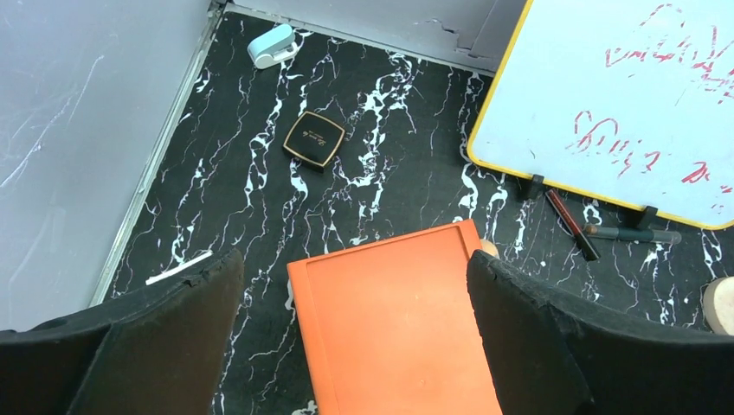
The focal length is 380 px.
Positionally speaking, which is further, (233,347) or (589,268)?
(589,268)

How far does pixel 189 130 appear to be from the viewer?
1.594ft

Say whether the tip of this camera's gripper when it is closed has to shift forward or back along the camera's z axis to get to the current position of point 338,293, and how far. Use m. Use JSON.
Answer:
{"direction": "forward", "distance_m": 0.150}

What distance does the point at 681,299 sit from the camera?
1.542 ft

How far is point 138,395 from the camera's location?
0.077m

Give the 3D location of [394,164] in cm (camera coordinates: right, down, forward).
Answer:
(4.5, -6.1, 49.3)

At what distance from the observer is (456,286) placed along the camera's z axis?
30.9 centimetres

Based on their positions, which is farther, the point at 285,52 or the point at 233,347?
the point at 285,52

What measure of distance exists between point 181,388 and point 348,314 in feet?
0.677

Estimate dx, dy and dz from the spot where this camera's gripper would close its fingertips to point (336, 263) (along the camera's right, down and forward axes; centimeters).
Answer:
(-1.7, 2.5, 15.7)

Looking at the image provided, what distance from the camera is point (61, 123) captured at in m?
0.350

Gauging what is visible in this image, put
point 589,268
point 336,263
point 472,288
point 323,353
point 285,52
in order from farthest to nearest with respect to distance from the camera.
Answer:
1. point 285,52
2. point 589,268
3. point 336,263
4. point 323,353
5. point 472,288

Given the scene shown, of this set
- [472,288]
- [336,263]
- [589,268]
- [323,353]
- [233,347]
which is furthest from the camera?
[589,268]

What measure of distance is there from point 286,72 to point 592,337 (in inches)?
20.45

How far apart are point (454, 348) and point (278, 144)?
330mm

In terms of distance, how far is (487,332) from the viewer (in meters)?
0.127

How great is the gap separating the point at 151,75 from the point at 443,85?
0.385 meters

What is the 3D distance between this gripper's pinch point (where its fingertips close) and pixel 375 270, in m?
0.162

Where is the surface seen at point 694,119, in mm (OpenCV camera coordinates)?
(366, -100, 404)

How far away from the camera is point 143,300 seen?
90mm

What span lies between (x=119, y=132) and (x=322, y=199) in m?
0.249

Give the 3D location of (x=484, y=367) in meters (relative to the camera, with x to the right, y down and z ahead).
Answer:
(0.097, 0.123, 0.292)

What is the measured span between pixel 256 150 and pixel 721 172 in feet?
1.830

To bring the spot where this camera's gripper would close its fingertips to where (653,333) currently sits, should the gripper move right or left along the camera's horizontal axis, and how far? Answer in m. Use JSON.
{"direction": "right", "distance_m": 0.057}

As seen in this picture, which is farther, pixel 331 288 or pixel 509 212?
pixel 509 212

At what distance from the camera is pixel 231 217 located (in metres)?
0.459

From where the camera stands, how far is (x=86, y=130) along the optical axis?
382 mm
